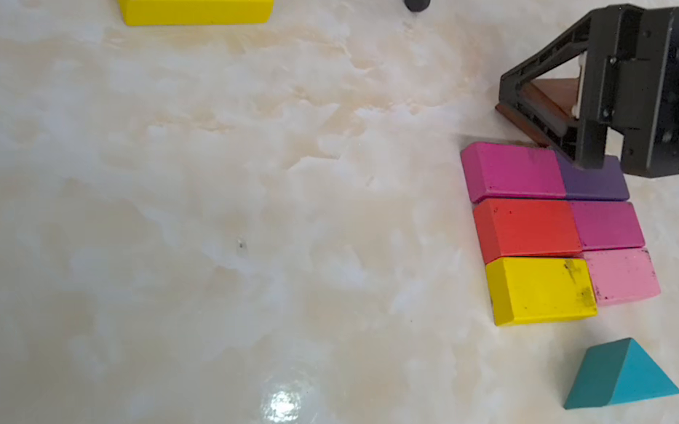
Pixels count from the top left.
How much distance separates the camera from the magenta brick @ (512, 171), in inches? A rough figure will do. Close to 10in.
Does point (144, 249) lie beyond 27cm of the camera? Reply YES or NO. NO.
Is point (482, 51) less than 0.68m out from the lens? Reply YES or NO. YES.
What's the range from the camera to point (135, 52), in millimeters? Approximately 218mm.
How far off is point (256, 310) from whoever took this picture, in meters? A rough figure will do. Somewhere near 0.20m.
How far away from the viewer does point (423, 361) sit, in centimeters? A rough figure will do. Somewhere near 21cm.
